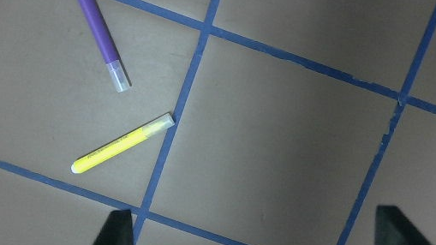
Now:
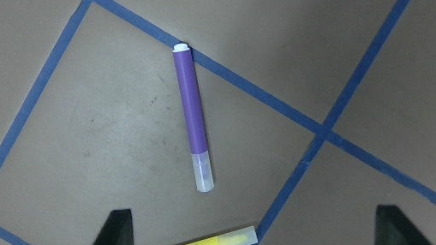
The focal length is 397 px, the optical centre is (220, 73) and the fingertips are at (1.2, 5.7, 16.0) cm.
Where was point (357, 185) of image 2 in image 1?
[243, 66]
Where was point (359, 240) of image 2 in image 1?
[255, 110]
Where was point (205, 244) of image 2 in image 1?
[133, 135]
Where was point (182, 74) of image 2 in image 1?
[82, 3]
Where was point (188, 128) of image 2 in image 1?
[98, 44]
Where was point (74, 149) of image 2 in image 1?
[20, 79]
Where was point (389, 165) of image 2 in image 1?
[264, 44]
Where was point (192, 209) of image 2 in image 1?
[116, 109]
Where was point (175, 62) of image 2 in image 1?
out of view
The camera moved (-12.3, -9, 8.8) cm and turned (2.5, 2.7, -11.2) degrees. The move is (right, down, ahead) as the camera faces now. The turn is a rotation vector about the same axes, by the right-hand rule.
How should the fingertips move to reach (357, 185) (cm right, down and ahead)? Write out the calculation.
Match in image 1: (243, 66)
Lens distortion: small
Corrected for the turn = (243, 66) rotated by (-2.5, -2.7, 11.2) degrees = (224, 86)
Shift in x = 224 - 357 = -133 px
Pixels from centre = 224 - 220 = 4 px
Depth = (focal length · move right - pixels from centre · move ahead) / shift = (397 · (-12.3) - 4 · 8.8) / (-133) = (-4883.1 - 35.2) / (-133) = -4918.3 / (-133) = 37.0 cm
Right of the camera = (x - centre x) · depth / focal length = (357 - 220) · 37.0 / 397 = 12.8 cm
Down from the camera = (y - centre y) · depth / focal length = (185 - 73) · 37.0 / 397 = 10.4 cm
From the fingertips = (right, down, depth) - fingertips = (12.8, 10.4, 37.0) - (1.2, 5.7, 16.0) = (11.6, 4.7, 21.0) cm
Between the fingers? no
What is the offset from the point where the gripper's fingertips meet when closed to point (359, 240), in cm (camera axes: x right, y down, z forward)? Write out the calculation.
Match in image 1: (255, 110)
Lens distortion: small
Corrected for the turn = (255, 110) rotated by (-2.5, -2.7, 11.2) degrees = (227, 132)
Shift in x = 227 - 359 = -132 px
Pixels from centre = 227 - 220 = 7 px
Depth = (focal length · move right - pixels from centre · move ahead) / shift = (397 · (-12.3) - 7 · 8.8) / (-132) = (-4883.1 - 61.6) / (-132) = -4944.7 / (-132) = 37.5 cm
Right of the camera = (x - centre x) · depth / focal length = (359 - 220) · 37.5 / 397 = 13.1 cm
Down from the camera = (y - centre y) · depth / focal length = (240 - 73) · 37.5 / 397 = 15.8 cm
From the fingertips = (right, down, depth) - fingertips = (13.1, 15.8, 37.5) - (1.2, 5.7, 16.0) = (11.9, 10.1, 21.5) cm
Between the fingers? no
